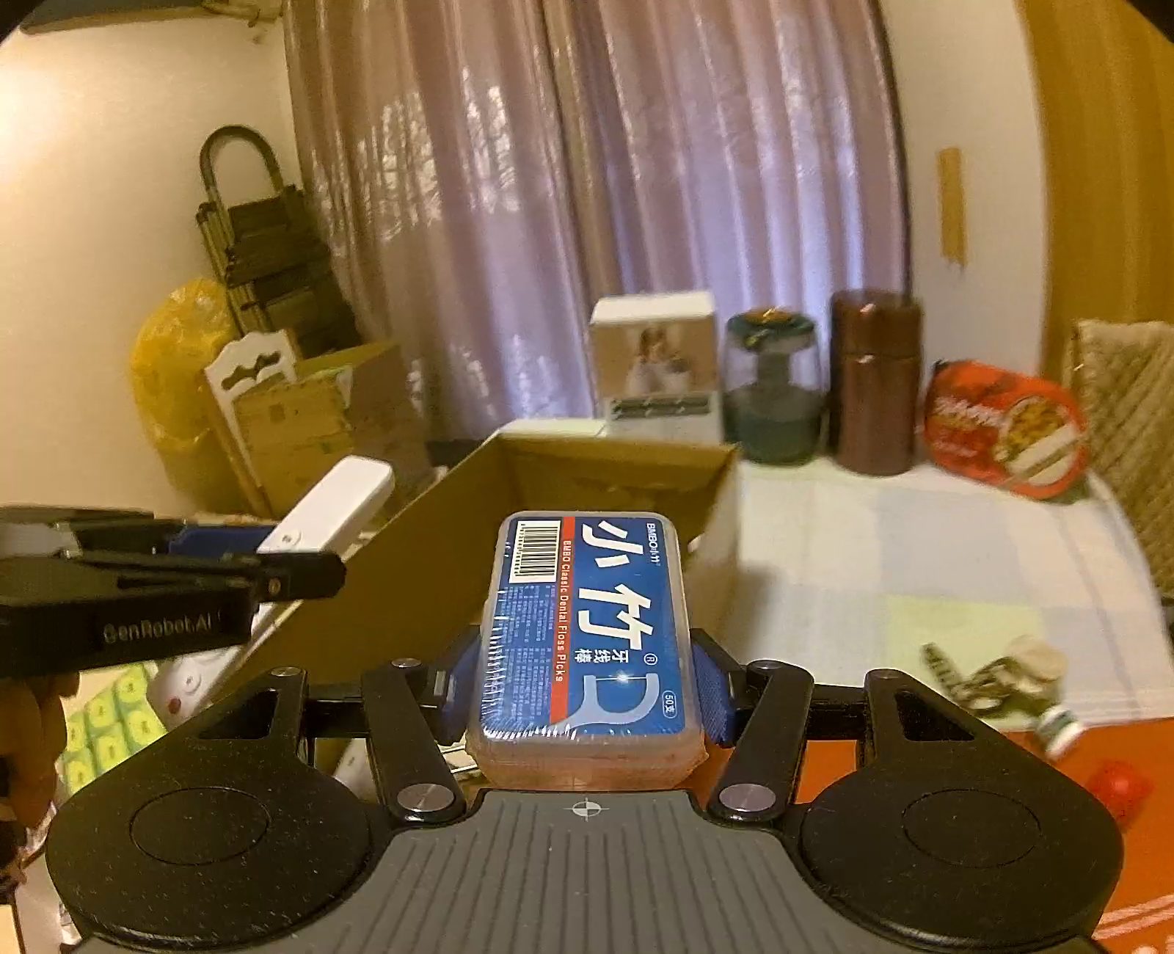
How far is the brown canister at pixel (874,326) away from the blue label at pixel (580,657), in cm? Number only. 52.3
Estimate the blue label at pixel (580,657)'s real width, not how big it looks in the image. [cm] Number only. 4.2
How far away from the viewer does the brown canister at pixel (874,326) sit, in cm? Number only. 48.7
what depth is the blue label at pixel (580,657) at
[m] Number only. 0.116
